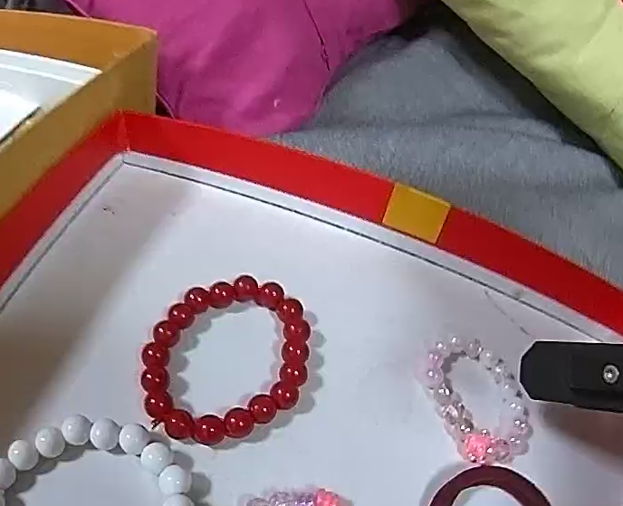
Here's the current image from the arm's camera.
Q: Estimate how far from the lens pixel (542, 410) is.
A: 19.8 cm
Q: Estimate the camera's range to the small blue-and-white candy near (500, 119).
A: No small blue-and-white candy in this image
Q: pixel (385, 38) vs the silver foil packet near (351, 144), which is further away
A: Not found
